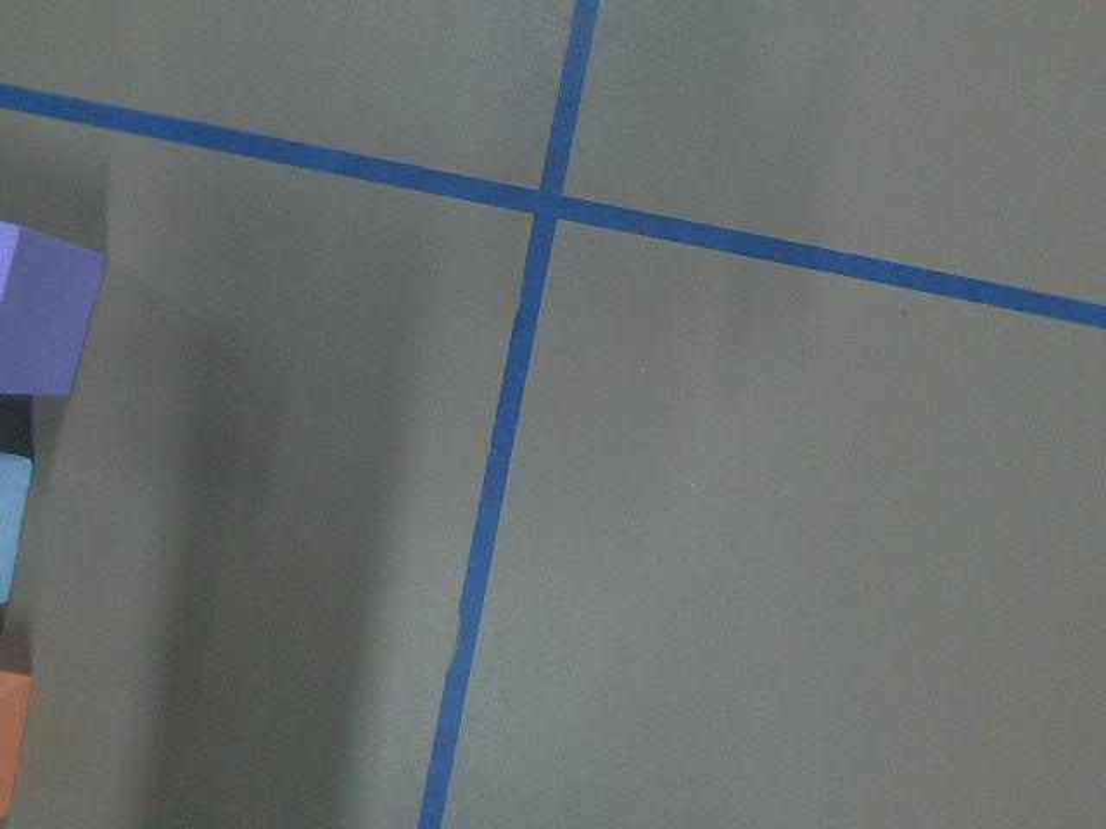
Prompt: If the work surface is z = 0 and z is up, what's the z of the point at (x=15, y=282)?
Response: 2.2 in

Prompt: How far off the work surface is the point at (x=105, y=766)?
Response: 0.0 in

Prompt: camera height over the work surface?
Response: 13.7 in

